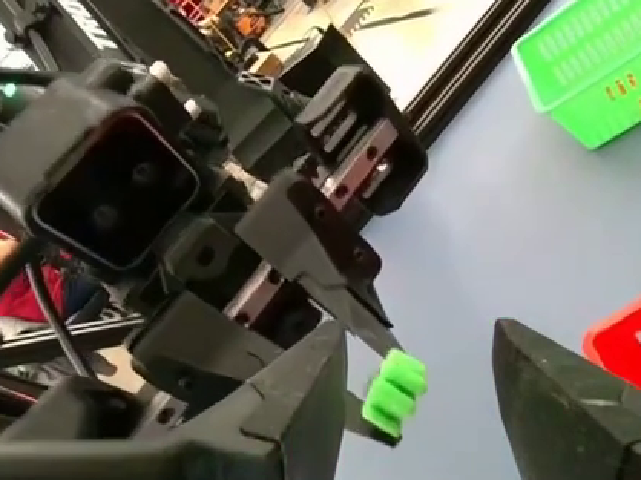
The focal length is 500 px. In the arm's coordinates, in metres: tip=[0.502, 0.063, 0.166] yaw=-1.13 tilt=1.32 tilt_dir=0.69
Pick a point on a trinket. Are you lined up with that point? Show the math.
Trinket: at (391, 397)
Going straight down, the gripper lands: below the image
Error right in the image ≈ -0.017 m
Error up in the image ≈ -0.002 m
Image right, in the arm's axes = (cos(yaw), sin(yaw)) = (cos(-1.13), sin(-1.13)) = (0.427, -0.904)
Image up, in the arm's axes = (-sin(yaw), cos(yaw)) = (0.904, 0.427)
Move = error right × image right + error up × image up = -0.017 × (0.427, -0.904) + (-0.002) × (0.904, 0.427) = (-0.009, 0.015) m
Goal = tip + move = (0.502, 0.063) + (-0.009, 0.015) = (0.493, 0.078) m
Length of the move = √((-0.009)² + 0.015²) = 0.017 m
Lined up (within 0.02 m)? 0.017 < 0.02, so yes
